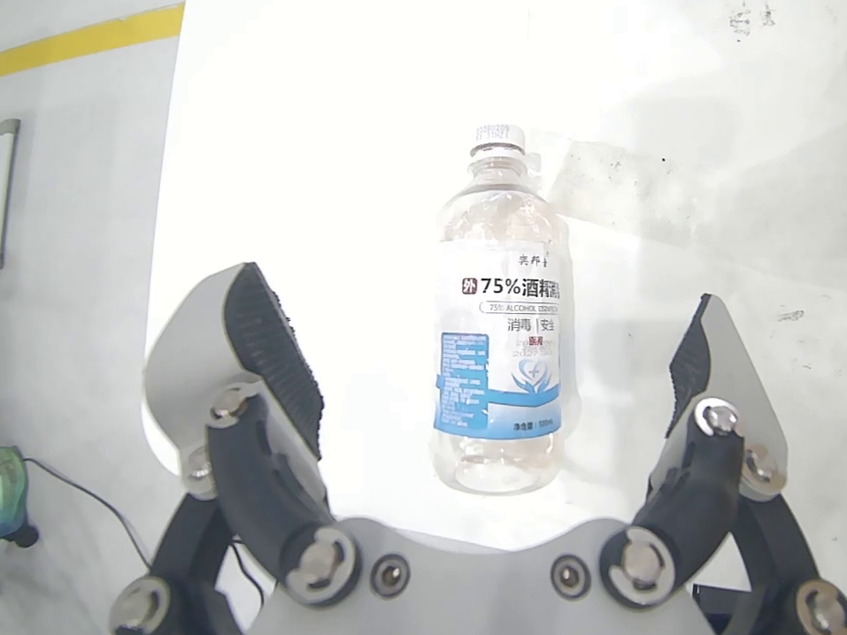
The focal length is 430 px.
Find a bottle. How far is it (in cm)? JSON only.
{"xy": [497, 421], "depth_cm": 18.4}
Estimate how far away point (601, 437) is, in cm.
23.7
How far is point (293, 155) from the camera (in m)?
0.293
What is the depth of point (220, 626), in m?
0.068
